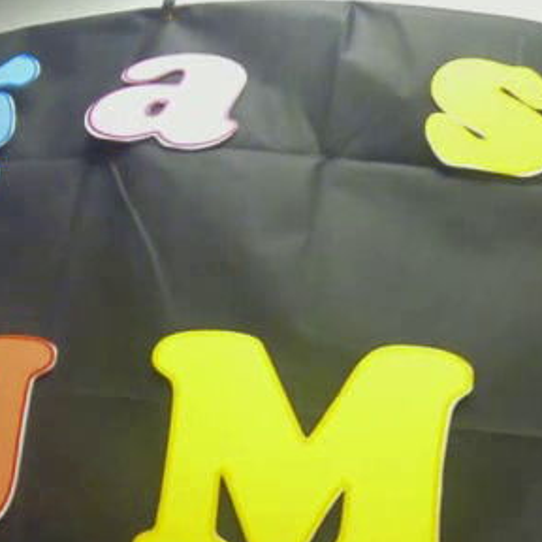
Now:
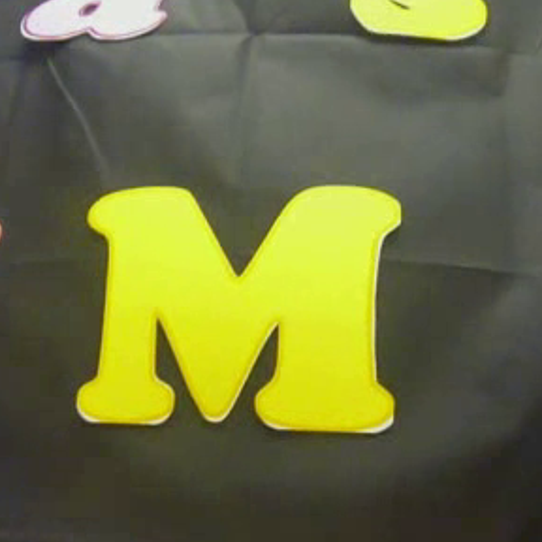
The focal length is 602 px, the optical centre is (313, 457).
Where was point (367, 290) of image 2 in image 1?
[436, 461]
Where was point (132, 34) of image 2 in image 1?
[201, 145]
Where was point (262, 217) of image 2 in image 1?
[333, 375]
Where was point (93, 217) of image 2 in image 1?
[157, 357]
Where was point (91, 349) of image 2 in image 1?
[149, 497]
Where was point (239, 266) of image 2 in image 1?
[308, 427]
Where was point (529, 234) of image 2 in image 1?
out of view
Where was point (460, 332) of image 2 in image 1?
[522, 498]
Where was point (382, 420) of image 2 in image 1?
out of view
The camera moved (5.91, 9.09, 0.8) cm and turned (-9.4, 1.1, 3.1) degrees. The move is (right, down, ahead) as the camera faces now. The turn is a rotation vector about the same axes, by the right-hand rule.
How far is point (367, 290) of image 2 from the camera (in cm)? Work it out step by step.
Same point in image 1: (436, 461)
Lens distortion: too large to triangulate
Depth ≈ 63.7 cm
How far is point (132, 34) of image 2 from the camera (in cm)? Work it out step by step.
Same point in image 1: (201, 145)
Lens distortion: too large to triangulate
Depth ≈ 62.5 cm
